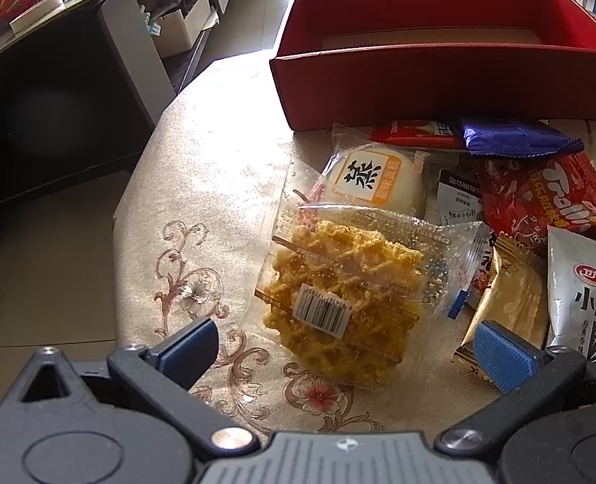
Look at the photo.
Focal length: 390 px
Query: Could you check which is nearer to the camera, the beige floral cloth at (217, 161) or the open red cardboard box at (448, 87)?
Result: The open red cardboard box is closer to the camera.
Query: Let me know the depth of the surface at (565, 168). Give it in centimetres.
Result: The camera is 21.2 centimetres from the surface at (565, 168).
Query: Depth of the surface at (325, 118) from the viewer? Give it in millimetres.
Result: Somewhere near 294 millimetres.
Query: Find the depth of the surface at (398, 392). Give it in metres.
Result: It's 0.182 metres away.
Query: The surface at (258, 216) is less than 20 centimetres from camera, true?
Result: nope
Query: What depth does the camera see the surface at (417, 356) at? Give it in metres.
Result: The camera is 0.189 metres from the surface at (417, 356).
